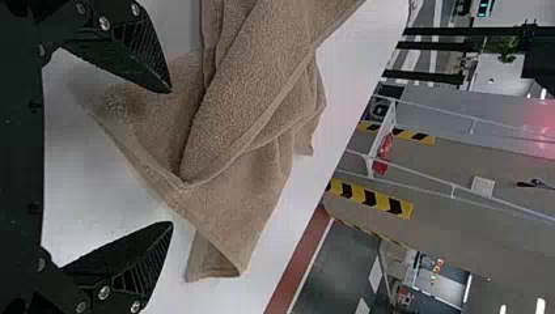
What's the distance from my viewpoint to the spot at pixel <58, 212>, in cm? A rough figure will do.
19 cm
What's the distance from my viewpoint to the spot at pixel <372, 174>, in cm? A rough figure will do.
212 cm
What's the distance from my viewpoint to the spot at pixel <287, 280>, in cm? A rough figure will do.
253 cm
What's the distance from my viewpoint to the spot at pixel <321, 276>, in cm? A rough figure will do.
333 cm
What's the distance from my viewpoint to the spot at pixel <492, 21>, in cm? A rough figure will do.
732 cm
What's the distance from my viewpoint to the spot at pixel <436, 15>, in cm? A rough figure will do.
506 cm
